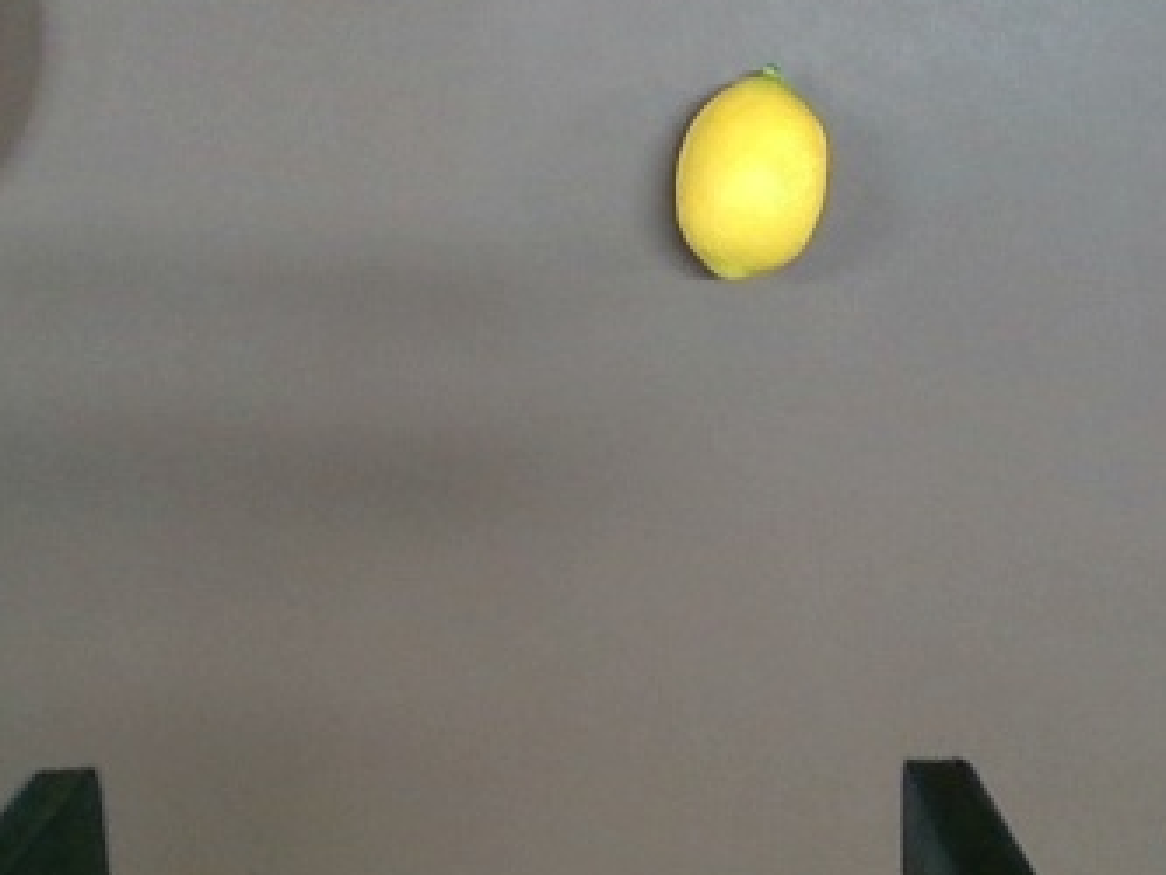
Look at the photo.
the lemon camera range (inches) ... 22.2
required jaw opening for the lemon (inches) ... 2.4
